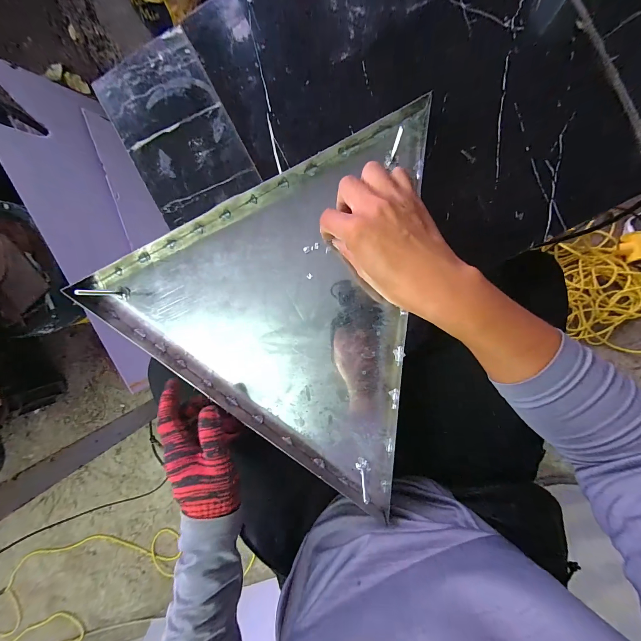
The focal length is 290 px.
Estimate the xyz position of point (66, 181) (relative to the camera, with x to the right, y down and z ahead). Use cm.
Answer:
(-62.1, -33.9, 70.7)

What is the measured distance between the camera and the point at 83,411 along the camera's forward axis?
1047 millimetres

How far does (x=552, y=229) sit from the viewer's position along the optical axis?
0.314m

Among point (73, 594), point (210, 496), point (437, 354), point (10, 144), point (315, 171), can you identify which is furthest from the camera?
point (73, 594)

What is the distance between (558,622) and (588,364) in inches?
7.04

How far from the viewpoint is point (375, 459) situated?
0.350 m

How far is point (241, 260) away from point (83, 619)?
169.7 centimetres

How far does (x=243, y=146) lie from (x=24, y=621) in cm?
196.7

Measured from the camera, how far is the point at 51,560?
3.707 ft

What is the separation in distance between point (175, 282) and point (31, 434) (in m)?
1.260

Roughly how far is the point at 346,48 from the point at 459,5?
122 mm

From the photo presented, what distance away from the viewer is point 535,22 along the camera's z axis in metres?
0.300

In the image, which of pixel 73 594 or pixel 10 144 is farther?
pixel 73 594

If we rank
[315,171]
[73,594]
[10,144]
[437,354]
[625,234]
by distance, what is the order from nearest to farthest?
1. [315,171]
2. [437,354]
3. [10,144]
4. [625,234]
5. [73,594]

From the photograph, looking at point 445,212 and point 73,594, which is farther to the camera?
point 73,594

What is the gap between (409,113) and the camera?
0.315 metres

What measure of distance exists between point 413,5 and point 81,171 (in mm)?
838

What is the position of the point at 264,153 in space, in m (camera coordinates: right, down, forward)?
(-0.064, -0.193, 0.335)

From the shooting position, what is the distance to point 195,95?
339 millimetres

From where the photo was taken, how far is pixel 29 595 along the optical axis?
44.73 inches

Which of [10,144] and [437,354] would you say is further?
[10,144]

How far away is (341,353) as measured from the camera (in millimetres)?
346

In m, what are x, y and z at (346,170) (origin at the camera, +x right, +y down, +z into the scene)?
(0.029, -0.169, 0.327)
